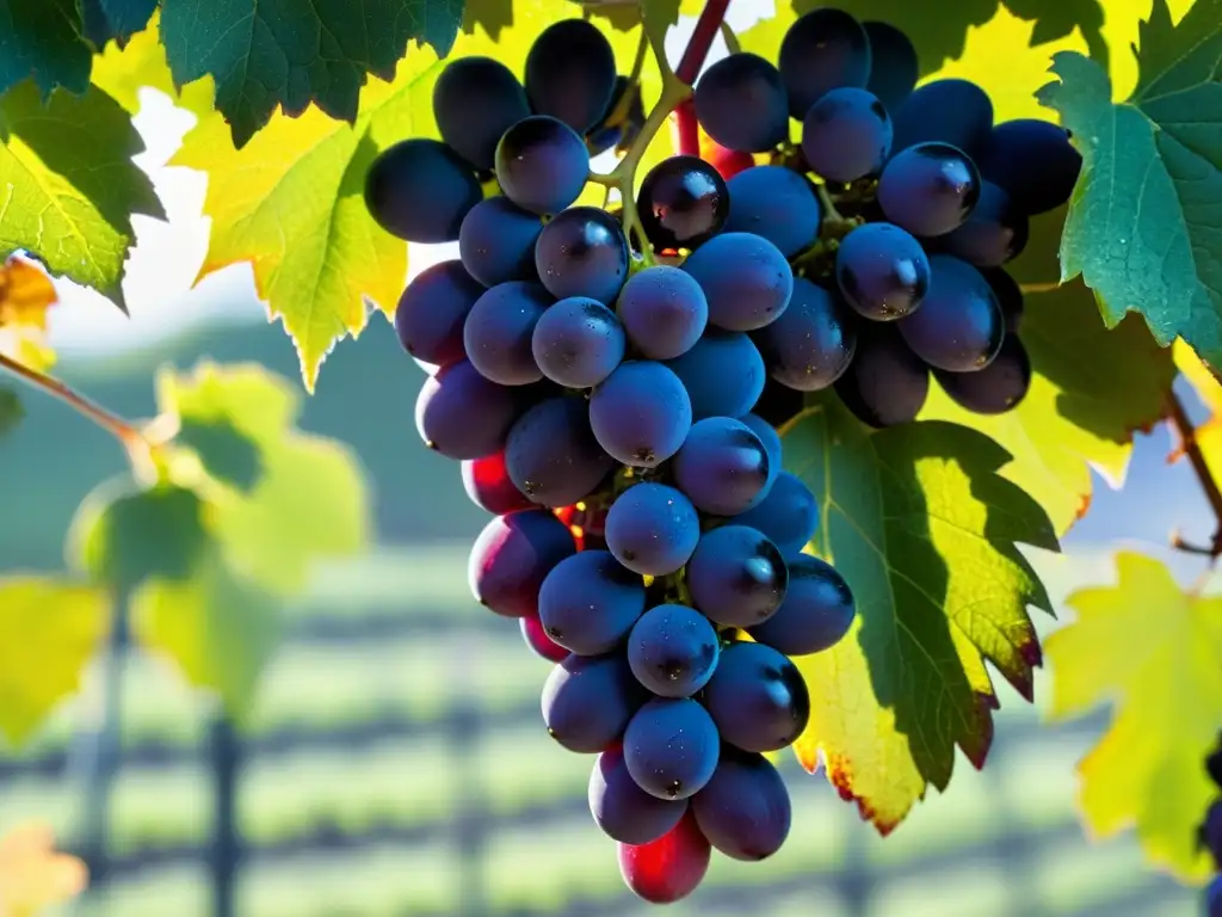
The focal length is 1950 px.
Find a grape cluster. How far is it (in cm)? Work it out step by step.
Position in the image: (617, 449)
Edges: (495, 63), (740, 859)
Apparent size = √((740 - 495)² + (859 - 63)²) = 833 px
Real size ≈ 15.3 cm
Distance from the camera = focal length × real size / apparent size = 1950 × 15.3 / 833 = 35.8 cm
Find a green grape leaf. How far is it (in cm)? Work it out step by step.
Position in the image: (915, 599)
Edges: (889, 830), (919, 423)
Apparent size = √((919 - 889)² + (830 - 423)²) = 408 px
Real size ≈ 8.5 cm
Distance from the camera = focal length × real size / apparent size = 1950 × 8.5 / 408 = 40.6 cm
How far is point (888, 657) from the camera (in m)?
0.405
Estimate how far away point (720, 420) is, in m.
0.358
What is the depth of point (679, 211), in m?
0.364
